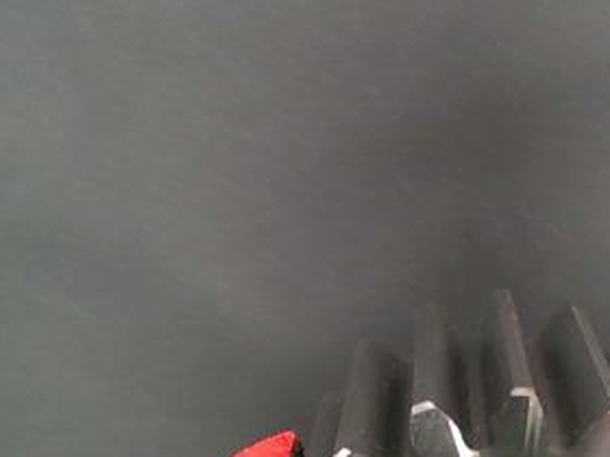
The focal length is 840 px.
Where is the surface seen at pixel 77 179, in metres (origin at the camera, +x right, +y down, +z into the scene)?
(-0.040, -0.009, 0.157)

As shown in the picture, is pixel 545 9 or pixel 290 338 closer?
pixel 545 9

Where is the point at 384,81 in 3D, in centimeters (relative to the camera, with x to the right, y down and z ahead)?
(1.3, -2.4, 13.9)

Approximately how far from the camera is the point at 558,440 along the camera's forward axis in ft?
0.24

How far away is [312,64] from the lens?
5.51 inches

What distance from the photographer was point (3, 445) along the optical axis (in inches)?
7.26

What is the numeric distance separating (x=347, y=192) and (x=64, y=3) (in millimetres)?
56

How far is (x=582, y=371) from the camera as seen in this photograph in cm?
7.8

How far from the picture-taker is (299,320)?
0.520 feet

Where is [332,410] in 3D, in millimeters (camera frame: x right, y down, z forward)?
(3, 20, 91)

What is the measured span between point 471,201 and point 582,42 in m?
0.03

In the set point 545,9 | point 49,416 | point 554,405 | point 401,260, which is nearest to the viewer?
point 554,405

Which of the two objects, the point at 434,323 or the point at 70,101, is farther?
the point at 70,101

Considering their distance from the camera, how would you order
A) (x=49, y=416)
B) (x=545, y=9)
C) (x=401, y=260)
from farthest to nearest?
(x=49, y=416)
(x=401, y=260)
(x=545, y=9)

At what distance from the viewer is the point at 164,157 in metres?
0.15

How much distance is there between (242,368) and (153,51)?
62mm

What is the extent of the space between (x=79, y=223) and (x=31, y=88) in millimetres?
25

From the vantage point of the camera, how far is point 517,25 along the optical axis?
132 millimetres

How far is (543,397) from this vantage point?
81 millimetres

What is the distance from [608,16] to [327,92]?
4.7 centimetres

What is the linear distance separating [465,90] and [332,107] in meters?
0.02

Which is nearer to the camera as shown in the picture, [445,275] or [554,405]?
[554,405]

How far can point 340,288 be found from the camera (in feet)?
0.51
